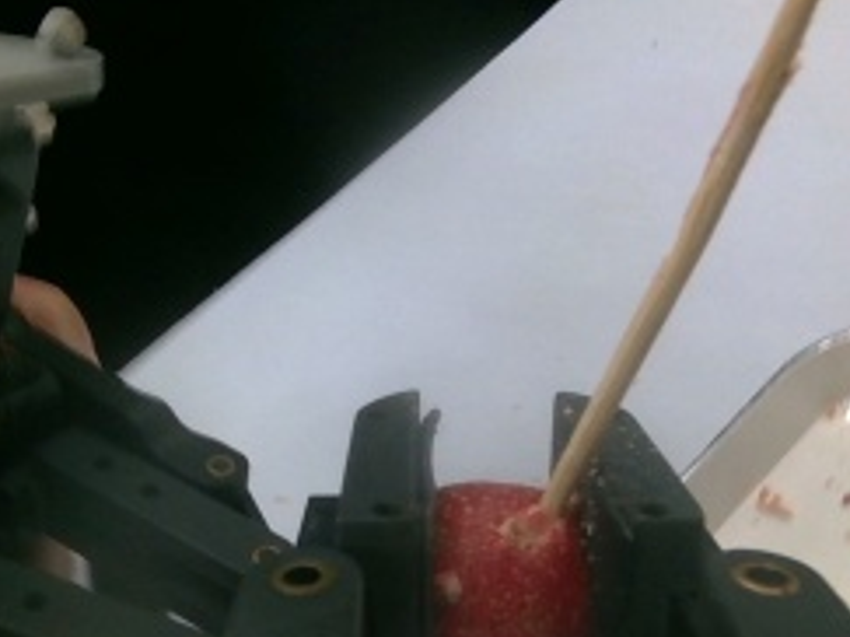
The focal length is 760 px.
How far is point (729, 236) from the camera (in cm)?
27.6
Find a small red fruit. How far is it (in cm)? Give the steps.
Pixel: (508, 551)
Edge pixels: (440, 619), (586, 631)
Size in pixels = √((586 − 440)² + (631 − 619)²) = 146 px
Actual size ≈ 1.6 cm
Depth = focal length × actual size / size in pixels = 760 × 1.6 / 146 = 8.3 cm
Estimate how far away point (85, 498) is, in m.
0.124
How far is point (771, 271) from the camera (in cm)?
25.5
